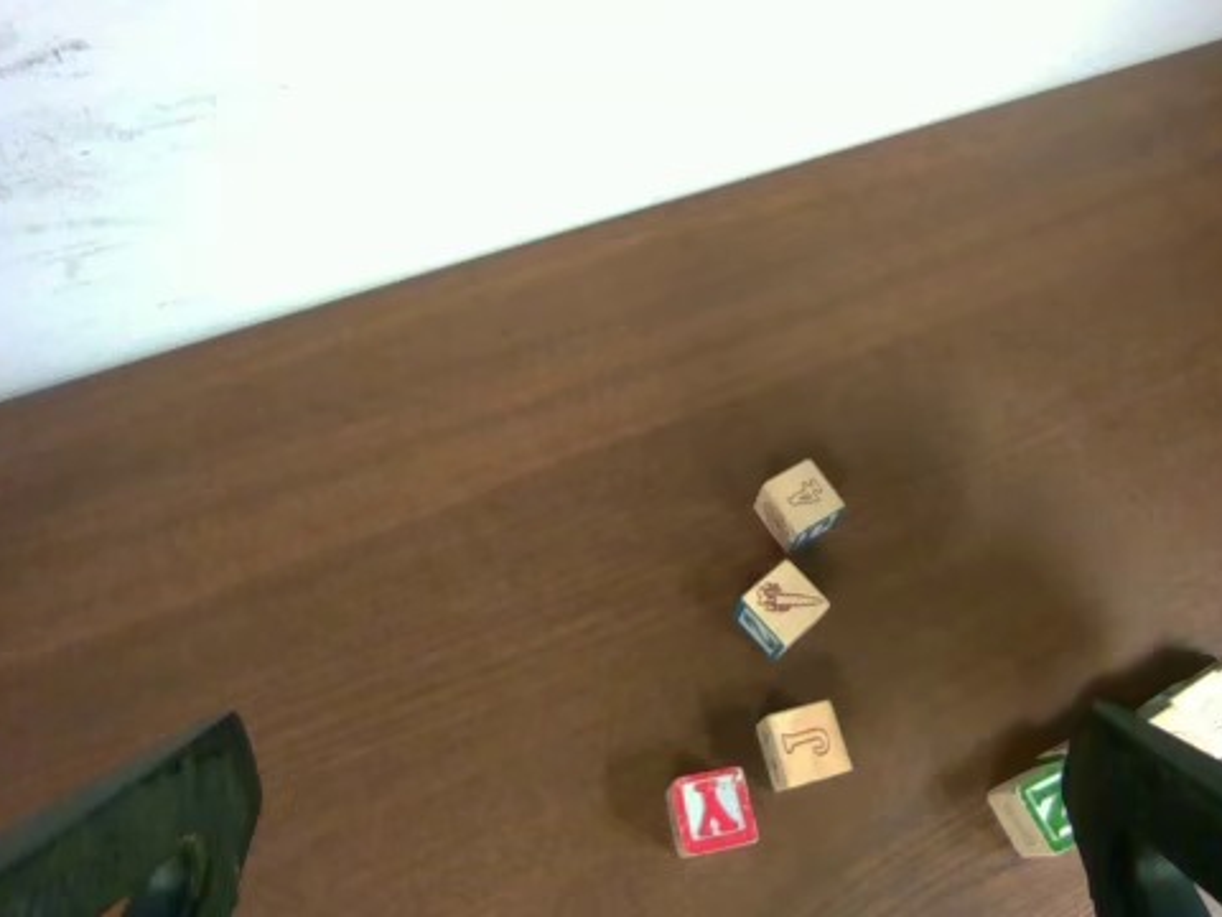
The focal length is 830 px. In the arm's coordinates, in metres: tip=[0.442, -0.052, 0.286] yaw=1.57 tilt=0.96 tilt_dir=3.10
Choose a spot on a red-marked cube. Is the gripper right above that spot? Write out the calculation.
Red-marked cube: pixel (711, 813)
Going straight down, the gripper lands at: (622, 870)
Offset right in the image ≈ 0.036 m
Offset up in the image ≈ 0.020 m
Image right, in the arm's axes = (cos(yaw), sin(yaw)) = (cos(1.57), sin(1.57)) = (0.001, 1.000)
Image up, in the arm's axes = (-sin(yaw), cos(yaw)) = (-1.000, 0.001)
Move = offset right · image right + offset up · image up = 0.036 · (0.001, 1.000) + 0.020 · (-1.000, 0.001) = (-0.020, 0.036) m
New position = tip + move = (0.442, -0.052) + (-0.020, 0.036) = (0.422, -0.016) m
Distance to move = √((-0.020)² + 0.036²) = 0.041 m
Lined up (within 0.02 m)? 0.041 ≥ 0.02, so no
